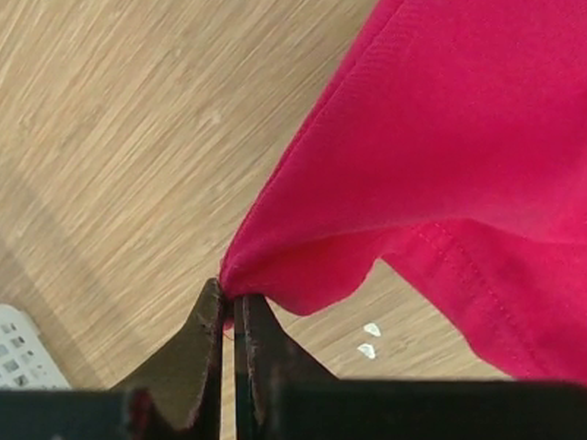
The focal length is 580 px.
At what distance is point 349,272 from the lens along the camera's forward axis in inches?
8.44

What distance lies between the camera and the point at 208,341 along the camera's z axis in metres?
0.103

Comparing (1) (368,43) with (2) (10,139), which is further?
(2) (10,139)

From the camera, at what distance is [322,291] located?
0.203m

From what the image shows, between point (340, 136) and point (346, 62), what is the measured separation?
2.5 cm

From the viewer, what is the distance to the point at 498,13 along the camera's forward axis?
0.188 metres

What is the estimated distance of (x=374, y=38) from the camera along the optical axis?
19.3 centimetres

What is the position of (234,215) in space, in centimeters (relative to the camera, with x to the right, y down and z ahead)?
(-2.6, -0.2, 25.5)

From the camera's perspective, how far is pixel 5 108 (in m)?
0.302

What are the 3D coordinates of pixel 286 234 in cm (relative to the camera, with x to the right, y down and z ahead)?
(-0.3, 0.5, 17.8)

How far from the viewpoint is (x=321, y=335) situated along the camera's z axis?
9.92 inches

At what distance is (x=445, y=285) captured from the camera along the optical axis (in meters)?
0.216

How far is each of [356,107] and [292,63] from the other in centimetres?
4.3

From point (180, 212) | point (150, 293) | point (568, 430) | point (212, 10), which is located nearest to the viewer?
point (568, 430)

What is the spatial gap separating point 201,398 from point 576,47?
0.167 metres

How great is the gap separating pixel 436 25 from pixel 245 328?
0.129 m

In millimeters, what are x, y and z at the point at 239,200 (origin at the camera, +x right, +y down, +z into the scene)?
(-24, -8, 251)

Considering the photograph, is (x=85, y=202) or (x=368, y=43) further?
(x=85, y=202)

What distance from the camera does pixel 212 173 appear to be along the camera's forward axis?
254mm

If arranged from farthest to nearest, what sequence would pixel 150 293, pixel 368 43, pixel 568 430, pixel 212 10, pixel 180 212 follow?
pixel 150 293 → pixel 180 212 → pixel 212 10 → pixel 368 43 → pixel 568 430

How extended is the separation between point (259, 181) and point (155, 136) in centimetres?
5.7

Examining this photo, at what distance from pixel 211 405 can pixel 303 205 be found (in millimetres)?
115

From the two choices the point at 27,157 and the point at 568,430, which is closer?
the point at 568,430
